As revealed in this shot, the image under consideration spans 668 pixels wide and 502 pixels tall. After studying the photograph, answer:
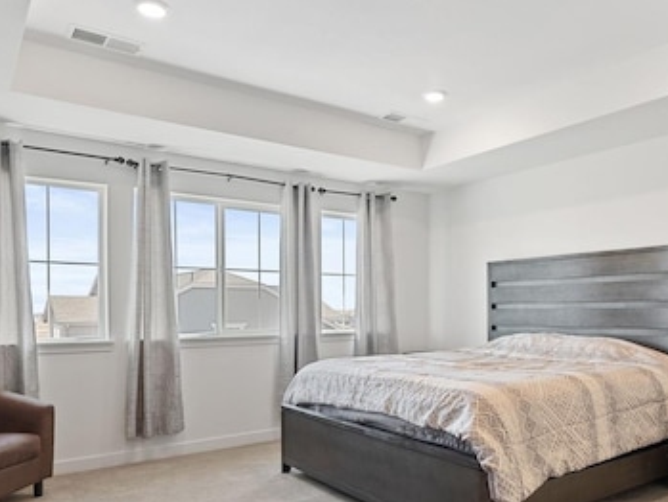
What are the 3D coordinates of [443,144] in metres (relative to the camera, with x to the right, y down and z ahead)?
(0.98, -0.92, 5.25)

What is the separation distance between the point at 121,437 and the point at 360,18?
135 inches

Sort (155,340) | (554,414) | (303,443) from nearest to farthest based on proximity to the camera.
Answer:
1. (554,414)
2. (303,443)
3. (155,340)

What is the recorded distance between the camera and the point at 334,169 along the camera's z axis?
5429mm

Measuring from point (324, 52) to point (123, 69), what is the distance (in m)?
1.30

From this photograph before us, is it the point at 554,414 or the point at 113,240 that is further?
the point at 113,240

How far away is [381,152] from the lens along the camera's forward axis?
204 inches

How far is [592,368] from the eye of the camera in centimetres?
343

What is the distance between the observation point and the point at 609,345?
157 inches

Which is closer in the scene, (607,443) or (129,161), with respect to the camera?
(607,443)

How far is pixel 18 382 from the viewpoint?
4178 mm

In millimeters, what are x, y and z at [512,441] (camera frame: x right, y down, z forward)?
(827, 883, 2605)

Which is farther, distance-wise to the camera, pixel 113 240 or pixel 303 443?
pixel 113 240

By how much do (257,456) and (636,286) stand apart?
126 inches

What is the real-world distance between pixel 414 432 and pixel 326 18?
2268mm

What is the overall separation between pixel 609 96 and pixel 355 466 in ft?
9.39

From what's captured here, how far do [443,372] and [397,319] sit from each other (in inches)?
107

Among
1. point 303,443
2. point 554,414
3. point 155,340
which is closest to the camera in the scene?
point 554,414

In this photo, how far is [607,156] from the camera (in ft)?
15.4

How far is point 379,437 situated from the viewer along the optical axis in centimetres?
318

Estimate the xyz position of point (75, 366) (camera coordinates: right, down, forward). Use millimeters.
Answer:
(-1870, 862, 4469)

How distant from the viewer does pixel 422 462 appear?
284 centimetres

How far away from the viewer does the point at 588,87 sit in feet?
13.1
